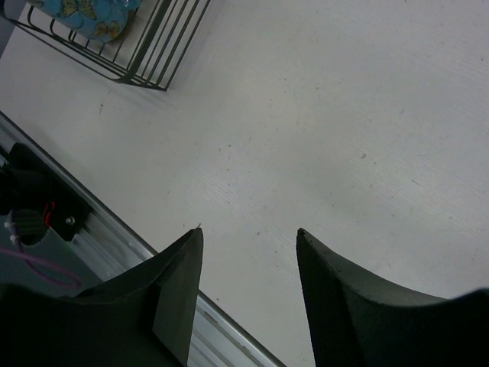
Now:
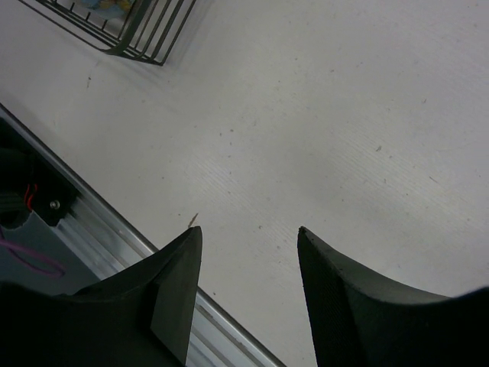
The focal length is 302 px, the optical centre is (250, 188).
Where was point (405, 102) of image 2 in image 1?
[385, 113]
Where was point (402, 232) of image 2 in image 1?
[390, 233]
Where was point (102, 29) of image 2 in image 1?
[113, 61]
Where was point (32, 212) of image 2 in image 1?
[49, 228]
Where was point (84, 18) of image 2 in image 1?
[97, 53]
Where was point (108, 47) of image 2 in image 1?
[118, 77]
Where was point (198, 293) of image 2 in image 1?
[200, 298]
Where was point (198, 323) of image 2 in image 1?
[202, 327]
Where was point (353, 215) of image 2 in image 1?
[343, 218]
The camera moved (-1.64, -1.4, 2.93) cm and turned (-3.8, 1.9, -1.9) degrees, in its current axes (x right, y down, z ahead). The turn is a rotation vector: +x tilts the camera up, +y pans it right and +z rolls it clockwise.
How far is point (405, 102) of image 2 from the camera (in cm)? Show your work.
In image 1: (385, 113)
Lens distortion: small
Without the rotation = (385, 113) rotated by (3.8, -1.9, 1.9) degrees = (378, 97)
Shift in x = 378 - 405 = -27 px
Pixels from centre = 378 - 250 = 128 px
Depth = (focal length * move right - pixels from centre * move ahead) / shift = (302 * (-1.64) - 128 * 2.93) / (-27) = (-495.28 - 375.04) / (-27) = -870.32 / (-27) = 32.2 cm
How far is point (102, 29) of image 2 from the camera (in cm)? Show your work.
In image 1: (113, 61)
Lens distortion: small
Without the rotation = (113, 61) rotated by (3.8, -1.9, 1.9) degrees = (101, 30)
Shift in x = 101 - 102 = -1 px, too small to triangulate
Estimated depth ≈ 41.6 cm
